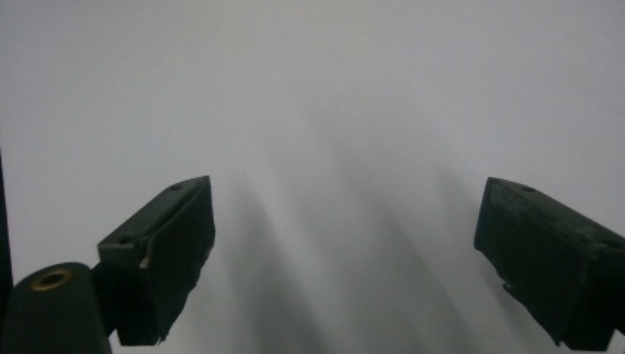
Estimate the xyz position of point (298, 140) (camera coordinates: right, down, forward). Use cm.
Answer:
(-0.6, -1.7, 14.9)

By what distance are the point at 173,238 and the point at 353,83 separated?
0.12 metres

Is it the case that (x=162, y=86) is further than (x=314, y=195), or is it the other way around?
(x=162, y=86)

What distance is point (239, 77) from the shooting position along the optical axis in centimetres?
16.7

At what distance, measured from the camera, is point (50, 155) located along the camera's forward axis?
0.15 metres

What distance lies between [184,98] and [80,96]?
5.5 cm

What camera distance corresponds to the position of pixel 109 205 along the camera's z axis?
13.7 centimetres

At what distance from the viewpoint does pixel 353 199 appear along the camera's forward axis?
136 mm

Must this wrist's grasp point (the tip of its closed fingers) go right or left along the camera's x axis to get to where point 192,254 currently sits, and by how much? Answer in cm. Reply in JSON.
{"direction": "left", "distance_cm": 3.9}

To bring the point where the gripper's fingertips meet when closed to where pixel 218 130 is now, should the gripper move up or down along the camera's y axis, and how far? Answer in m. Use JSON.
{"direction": "up", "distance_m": 0.029}

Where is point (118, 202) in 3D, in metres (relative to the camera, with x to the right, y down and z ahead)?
(-0.083, 0.011, 0.138)

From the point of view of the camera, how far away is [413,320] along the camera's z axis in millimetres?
115

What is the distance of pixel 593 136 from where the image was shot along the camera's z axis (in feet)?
0.48

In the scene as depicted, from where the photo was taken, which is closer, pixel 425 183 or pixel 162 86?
pixel 425 183

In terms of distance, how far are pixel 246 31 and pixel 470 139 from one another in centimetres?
13.3

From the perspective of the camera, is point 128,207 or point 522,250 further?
point 128,207

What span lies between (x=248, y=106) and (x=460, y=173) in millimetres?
104

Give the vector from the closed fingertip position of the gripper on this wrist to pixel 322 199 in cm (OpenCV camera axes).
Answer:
(-0.5, 0.3, 2.4)

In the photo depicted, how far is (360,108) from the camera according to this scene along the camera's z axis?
157mm

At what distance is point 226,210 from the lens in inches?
5.32

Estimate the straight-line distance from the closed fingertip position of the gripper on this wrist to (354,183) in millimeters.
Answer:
29

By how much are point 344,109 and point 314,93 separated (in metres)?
0.02

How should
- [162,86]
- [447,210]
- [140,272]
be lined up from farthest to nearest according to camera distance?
1. [162,86]
2. [447,210]
3. [140,272]

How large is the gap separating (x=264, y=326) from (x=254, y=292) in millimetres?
13

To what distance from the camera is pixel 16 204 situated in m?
0.14

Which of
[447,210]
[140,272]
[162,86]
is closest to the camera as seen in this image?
[140,272]

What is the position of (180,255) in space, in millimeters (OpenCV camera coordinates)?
(-31, 18, 74)
